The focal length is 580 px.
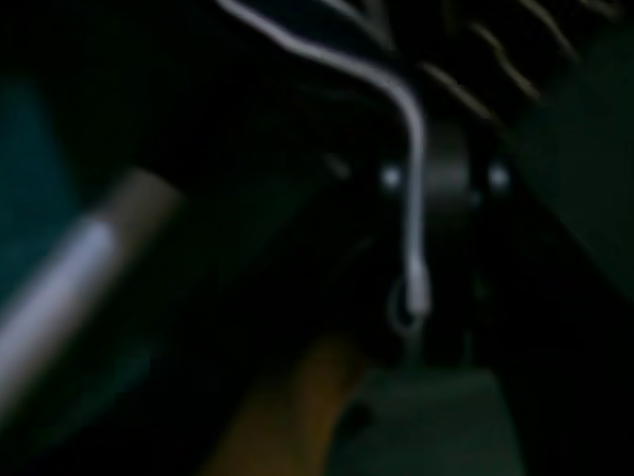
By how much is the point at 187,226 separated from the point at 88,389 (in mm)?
56

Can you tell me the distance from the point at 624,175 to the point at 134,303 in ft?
0.68

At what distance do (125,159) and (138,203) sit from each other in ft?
0.05

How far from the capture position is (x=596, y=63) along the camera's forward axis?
229mm

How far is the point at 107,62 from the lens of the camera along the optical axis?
0.594 feet

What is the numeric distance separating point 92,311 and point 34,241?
0.03 m

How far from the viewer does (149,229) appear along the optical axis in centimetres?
18.8

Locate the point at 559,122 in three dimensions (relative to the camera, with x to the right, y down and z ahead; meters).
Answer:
(0.103, -0.049, 0.230)

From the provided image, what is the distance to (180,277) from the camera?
19.6 centimetres

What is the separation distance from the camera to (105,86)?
0.598 ft

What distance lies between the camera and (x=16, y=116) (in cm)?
17.8

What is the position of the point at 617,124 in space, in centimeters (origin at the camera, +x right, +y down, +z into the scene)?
(13.6, -5.1, 24.1)

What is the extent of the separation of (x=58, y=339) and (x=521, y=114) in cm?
17.2

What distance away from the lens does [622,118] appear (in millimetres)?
241

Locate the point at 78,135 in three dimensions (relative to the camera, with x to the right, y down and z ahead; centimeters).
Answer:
(-6.7, -3.0, 18.3)

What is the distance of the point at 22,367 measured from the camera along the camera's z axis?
182 millimetres

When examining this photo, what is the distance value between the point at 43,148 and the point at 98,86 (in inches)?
0.91

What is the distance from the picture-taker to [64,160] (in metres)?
0.18
